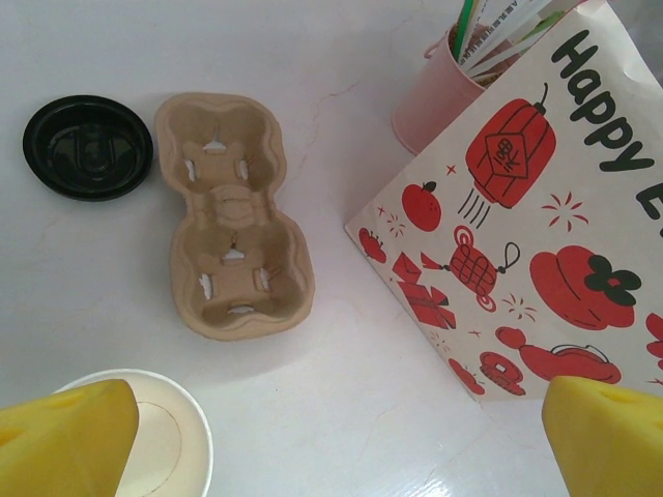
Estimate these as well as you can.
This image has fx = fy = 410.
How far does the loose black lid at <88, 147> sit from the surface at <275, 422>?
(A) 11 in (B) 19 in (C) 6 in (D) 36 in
(A) 11 in
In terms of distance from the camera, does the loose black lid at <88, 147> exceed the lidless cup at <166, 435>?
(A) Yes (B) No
(A) Yes
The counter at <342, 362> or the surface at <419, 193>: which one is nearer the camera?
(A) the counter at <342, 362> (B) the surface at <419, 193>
(B) the surface at <419, 193>
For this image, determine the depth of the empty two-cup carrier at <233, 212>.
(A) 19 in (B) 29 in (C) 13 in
(C) 13 in
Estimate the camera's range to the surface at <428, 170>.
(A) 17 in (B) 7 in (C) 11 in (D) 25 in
(C) 11 in
